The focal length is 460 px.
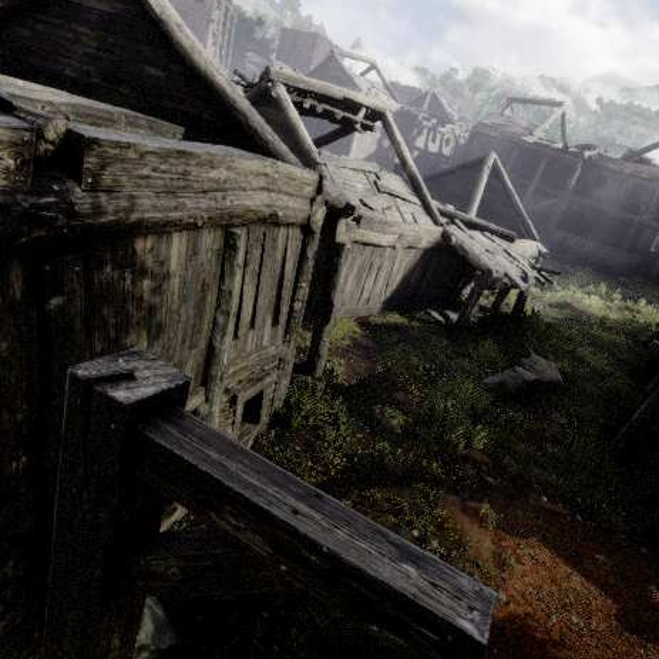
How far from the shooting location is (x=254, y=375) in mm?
7721

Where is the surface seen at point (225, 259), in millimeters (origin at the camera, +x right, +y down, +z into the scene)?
(-1266, -863, 5632)

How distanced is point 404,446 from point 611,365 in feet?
35.5

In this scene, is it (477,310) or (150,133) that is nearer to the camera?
(150,133)

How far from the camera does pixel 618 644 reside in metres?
6.68

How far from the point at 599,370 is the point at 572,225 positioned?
2050 centimetres

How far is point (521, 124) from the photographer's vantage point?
34.8 meters

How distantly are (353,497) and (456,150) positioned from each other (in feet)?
112

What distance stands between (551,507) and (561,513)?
201 mm

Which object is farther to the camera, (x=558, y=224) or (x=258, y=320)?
(x=558, y=224)

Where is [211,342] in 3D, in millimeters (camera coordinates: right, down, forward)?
(-1538, 159, 6062)

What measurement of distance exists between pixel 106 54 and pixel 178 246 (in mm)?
5653

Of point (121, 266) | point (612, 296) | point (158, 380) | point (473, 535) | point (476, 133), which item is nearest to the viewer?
point (158, 380)

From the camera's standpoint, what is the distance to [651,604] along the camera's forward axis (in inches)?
294

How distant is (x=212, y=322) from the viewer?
5.95 metres

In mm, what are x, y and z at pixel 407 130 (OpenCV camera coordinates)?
(7464, -18976, 42380)

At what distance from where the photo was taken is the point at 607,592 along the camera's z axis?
296 inches

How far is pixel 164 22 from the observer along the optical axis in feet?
24.3

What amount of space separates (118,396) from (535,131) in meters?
39.1

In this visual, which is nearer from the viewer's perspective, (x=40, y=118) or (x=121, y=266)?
(x=40, y=118)

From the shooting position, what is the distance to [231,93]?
726 cm

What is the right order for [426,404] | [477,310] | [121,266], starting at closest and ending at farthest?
[121,266] → [426,404] → [477,310]

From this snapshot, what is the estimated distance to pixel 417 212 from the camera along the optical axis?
51.2 feet
